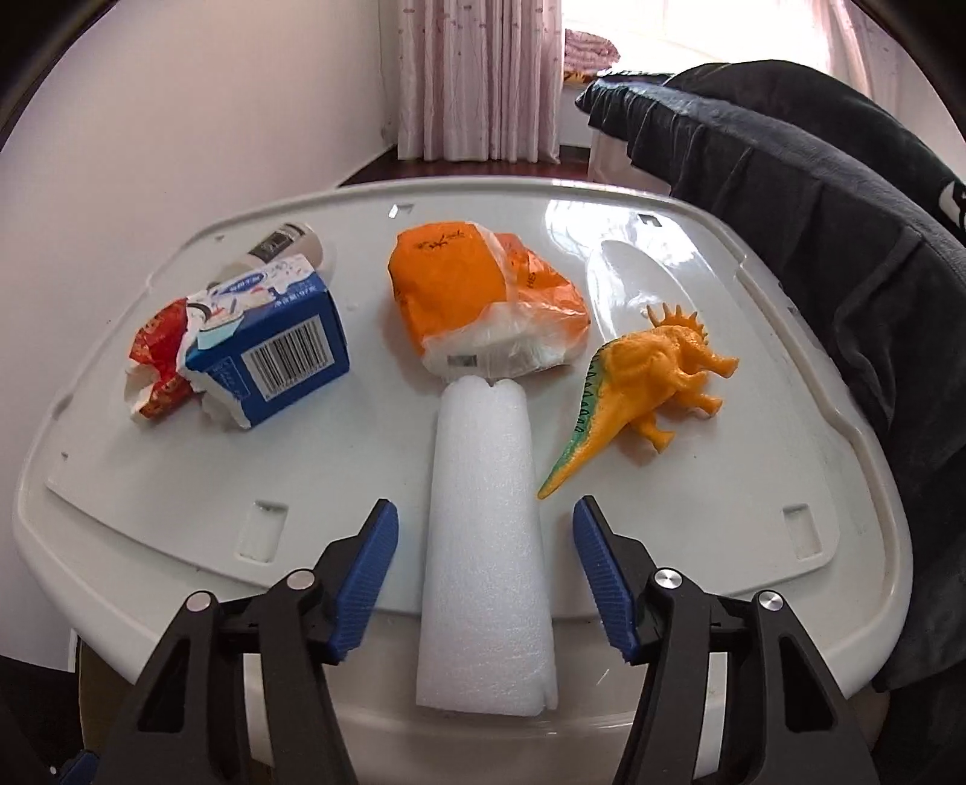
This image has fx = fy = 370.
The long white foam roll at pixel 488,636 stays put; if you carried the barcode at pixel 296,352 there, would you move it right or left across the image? right
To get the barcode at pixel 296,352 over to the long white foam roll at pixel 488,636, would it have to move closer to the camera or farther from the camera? closer
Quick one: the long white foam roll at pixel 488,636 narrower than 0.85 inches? no
